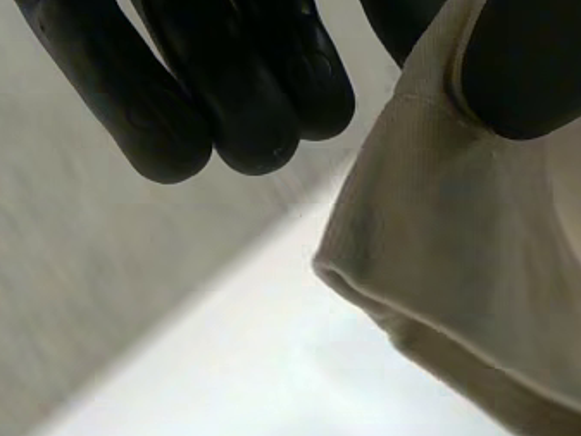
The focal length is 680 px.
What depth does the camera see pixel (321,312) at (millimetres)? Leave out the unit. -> 641
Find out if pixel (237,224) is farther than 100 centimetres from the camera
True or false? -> false
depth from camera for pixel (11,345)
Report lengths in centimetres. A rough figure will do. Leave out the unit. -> 70
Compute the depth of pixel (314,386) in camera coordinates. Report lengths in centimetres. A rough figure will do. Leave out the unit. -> 57
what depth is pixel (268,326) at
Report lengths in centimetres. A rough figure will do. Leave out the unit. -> 67
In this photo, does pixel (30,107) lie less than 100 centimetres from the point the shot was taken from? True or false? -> true
